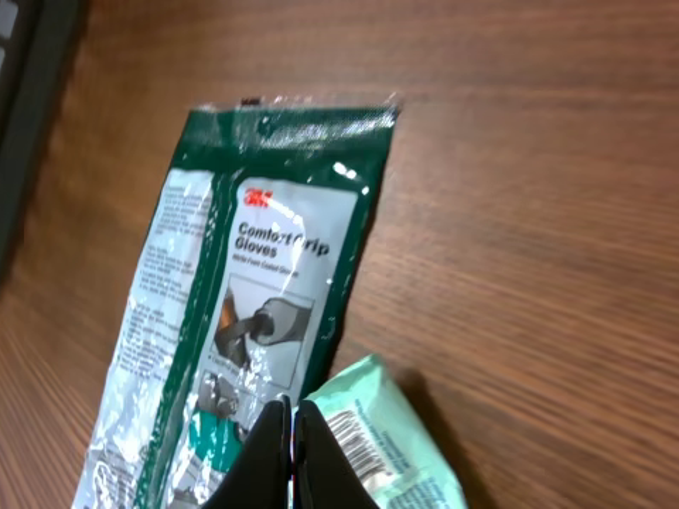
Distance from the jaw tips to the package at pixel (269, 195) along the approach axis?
The package at pixel (269, 195): 5.4 inches.

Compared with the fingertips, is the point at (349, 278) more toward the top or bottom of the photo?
The point at (349, 278) is nearer the top of the photo than the fingertips.

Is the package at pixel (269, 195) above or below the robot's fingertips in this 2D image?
In the 2D image, the package at pixel (269, 195) is above the robot's fingertips.

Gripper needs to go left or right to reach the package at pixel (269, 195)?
It's left for the package at pixel (269, 195).

